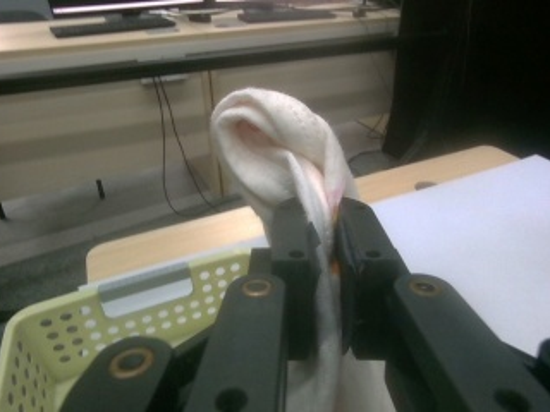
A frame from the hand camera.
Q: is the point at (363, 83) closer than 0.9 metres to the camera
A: nope
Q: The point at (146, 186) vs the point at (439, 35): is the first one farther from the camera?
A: yep
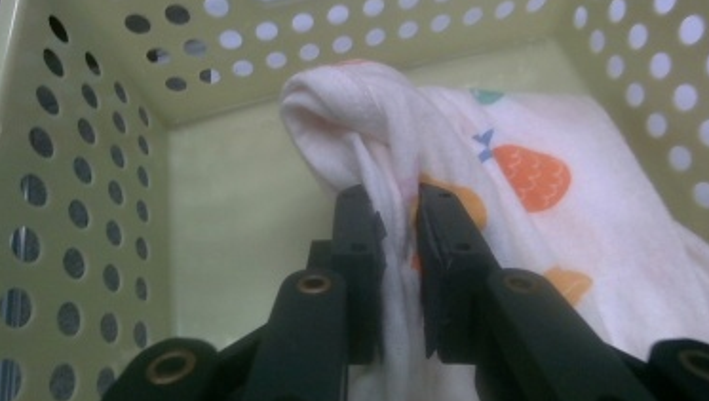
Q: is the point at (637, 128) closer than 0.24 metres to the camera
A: yep
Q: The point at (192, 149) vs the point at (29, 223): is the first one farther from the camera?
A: yep
